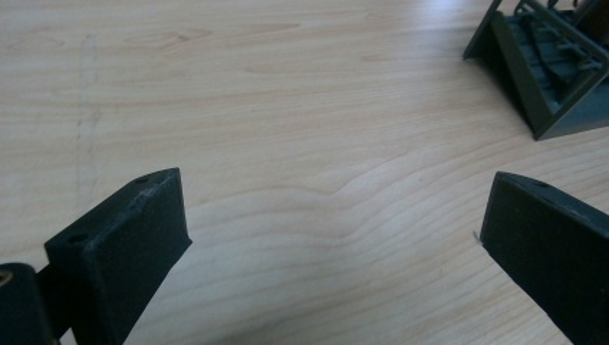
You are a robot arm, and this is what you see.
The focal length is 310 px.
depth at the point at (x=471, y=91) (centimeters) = 23.7
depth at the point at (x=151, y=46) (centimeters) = 22.5
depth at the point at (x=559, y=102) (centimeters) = 20.8
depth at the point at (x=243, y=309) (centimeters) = 13.3
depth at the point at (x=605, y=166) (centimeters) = 20.6
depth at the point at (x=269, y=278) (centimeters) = 14.1
